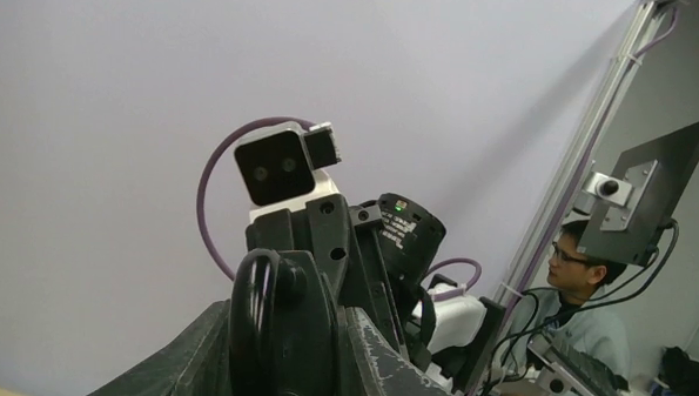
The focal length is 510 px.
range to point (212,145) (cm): 72.5
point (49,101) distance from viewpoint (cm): 67.8
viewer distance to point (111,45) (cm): 68.5
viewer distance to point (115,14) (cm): 68.2
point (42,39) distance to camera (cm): 66.8
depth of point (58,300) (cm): 70.7
